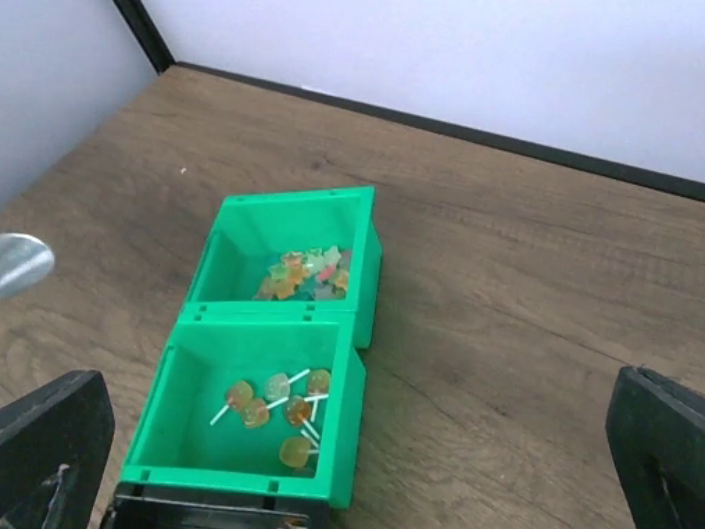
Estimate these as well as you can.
The gripper must shift which way to line up with the bright green plastic bin at (256, 228), left or right?
a. left
b. right
-> a
How far to go forward till I'm level with the bright green plastic bin at (256, 228)?
a. 6.9 inches
b. 33.1 inches
c. 15.1 inches
-> c
